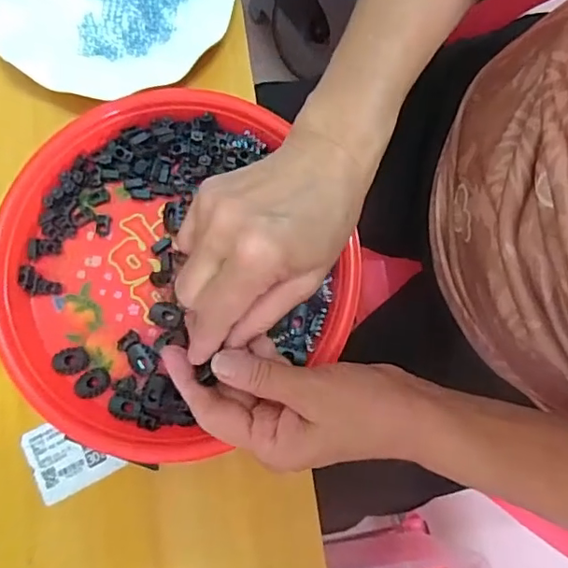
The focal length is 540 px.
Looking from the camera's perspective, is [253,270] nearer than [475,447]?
Yes

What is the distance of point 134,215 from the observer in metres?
0.39

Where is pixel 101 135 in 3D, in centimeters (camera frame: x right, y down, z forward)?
(-12.9, -10.6, 37.8)

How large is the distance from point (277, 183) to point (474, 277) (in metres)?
0.18

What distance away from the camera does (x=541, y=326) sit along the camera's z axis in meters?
0.33

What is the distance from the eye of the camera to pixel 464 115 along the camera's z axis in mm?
381

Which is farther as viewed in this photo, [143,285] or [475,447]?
[143,285]

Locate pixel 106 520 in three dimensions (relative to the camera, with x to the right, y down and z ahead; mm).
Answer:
(-113, 150, 367)

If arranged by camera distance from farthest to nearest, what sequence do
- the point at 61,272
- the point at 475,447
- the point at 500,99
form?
the point at 61,272 → the point at 500,99 → the point at 475,447

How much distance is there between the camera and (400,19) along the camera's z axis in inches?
11.17

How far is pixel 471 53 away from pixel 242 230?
33.8 centimetres

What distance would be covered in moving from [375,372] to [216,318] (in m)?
0.09

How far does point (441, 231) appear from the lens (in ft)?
1.33

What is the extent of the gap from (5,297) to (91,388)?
0.275 ft

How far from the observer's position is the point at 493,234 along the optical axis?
0.34 meters

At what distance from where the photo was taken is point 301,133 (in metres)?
0.28

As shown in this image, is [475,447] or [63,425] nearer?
[475,447]

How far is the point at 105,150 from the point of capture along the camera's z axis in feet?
1.25

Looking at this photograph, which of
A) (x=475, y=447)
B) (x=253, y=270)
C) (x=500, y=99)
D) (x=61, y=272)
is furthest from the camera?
(x=61, y=272)

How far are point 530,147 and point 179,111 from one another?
0.23 m

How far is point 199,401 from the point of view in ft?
0.97

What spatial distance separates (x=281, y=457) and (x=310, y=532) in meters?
0.12

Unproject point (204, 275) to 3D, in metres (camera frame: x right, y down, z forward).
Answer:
(-0.039, -0.005, 0.269)
